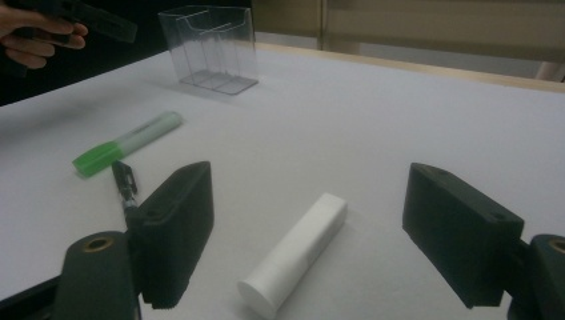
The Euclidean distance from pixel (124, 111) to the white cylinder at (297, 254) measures 33.9 cm.
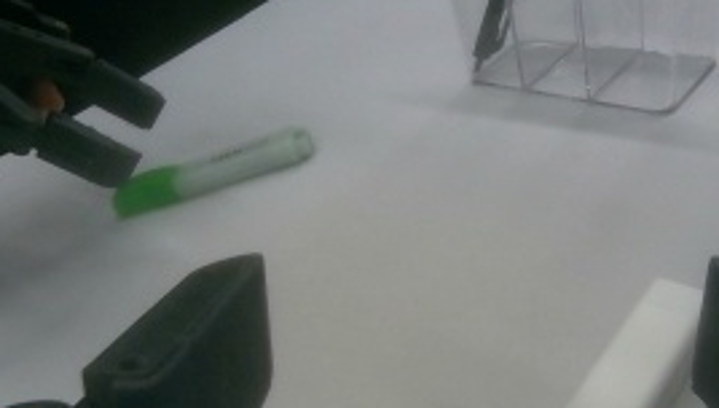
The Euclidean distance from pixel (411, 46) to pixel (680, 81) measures 20.9 cm.
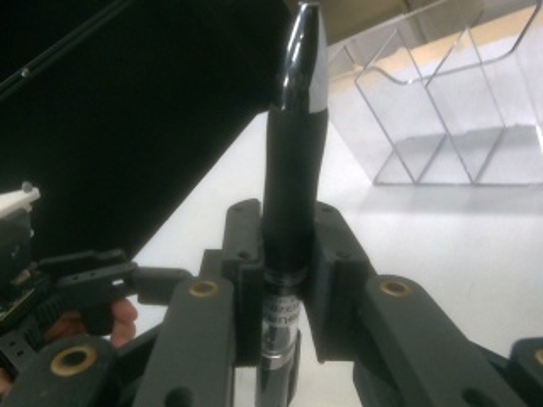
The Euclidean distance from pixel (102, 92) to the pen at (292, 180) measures 129.8 cm.
